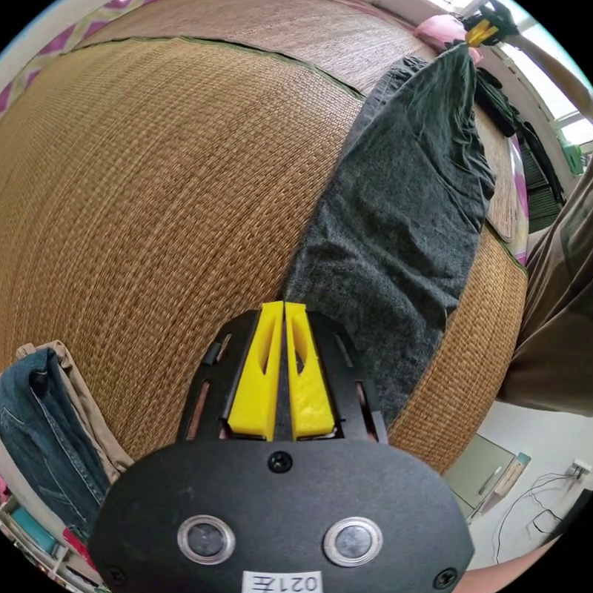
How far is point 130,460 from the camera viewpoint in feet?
0.71

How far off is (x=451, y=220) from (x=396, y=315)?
0.24 metres

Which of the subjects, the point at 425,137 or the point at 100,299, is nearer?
the point at 100,299

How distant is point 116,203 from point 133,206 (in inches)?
1.55

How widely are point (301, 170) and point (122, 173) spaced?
29.3 cm

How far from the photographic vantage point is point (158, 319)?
24.5cm

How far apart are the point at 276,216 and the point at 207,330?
17.9 cm

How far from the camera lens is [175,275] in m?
0.25

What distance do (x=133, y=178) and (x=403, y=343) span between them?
49.9 cm

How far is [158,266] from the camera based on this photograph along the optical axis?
9.70 inches

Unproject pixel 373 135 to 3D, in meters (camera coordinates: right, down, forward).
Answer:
(0.142, -0.291, 0.302)

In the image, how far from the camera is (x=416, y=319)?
0.30 metres

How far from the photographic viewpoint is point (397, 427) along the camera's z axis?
11.92 inches

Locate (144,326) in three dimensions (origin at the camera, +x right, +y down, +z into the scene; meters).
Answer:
(-0.210, 0.040, 0.241)

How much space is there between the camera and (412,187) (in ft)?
1.03

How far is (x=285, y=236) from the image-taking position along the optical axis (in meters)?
0.28

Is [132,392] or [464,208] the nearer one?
[132,392]

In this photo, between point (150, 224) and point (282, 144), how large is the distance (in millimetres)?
232

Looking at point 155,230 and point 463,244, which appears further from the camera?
point 463,244

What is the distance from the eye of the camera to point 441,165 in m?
0.34

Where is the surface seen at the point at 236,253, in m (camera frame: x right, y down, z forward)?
(-0.079, -0.057, 0.265)
